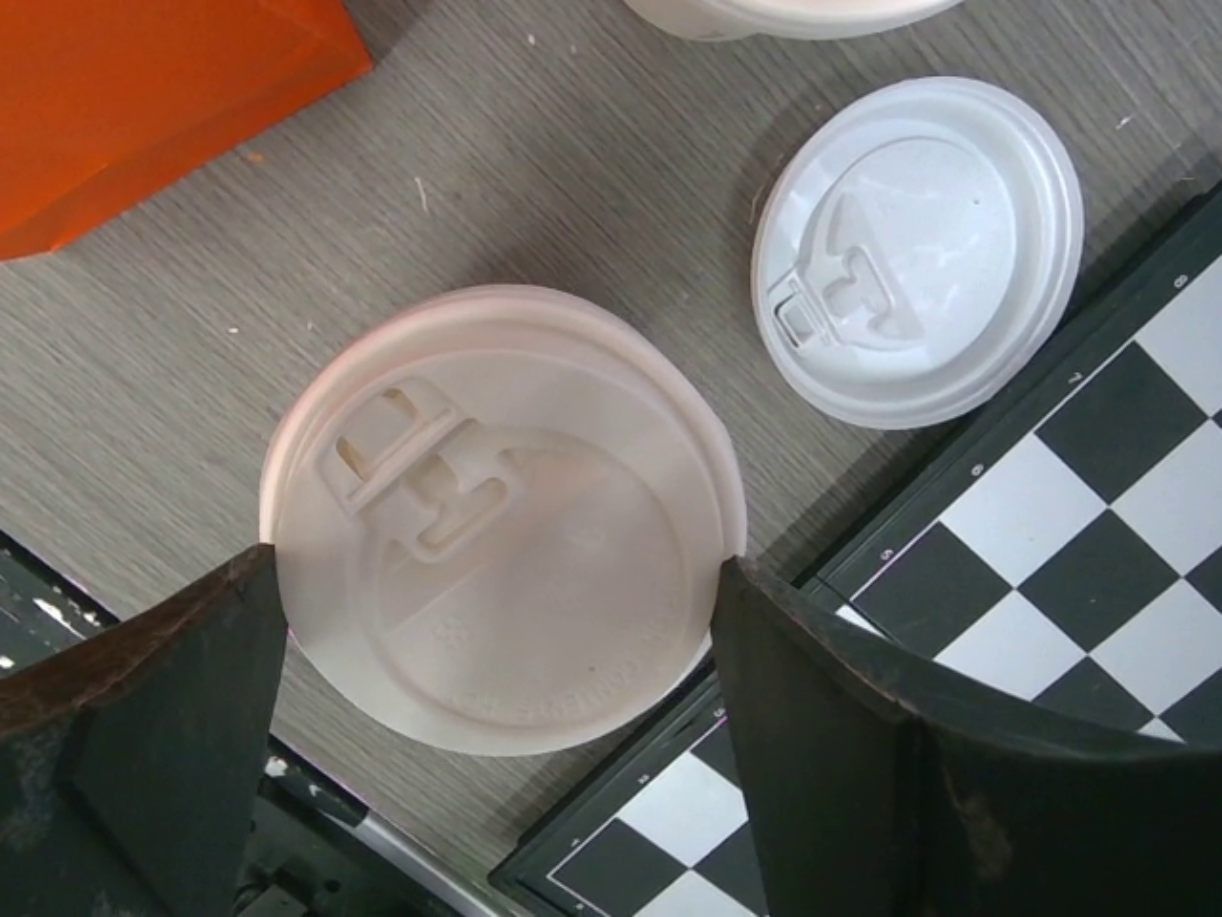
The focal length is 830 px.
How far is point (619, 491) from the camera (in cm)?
13.8
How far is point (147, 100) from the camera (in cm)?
16.0
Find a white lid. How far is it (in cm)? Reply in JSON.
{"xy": [917, 249], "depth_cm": 23.4}
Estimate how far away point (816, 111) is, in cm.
22.9
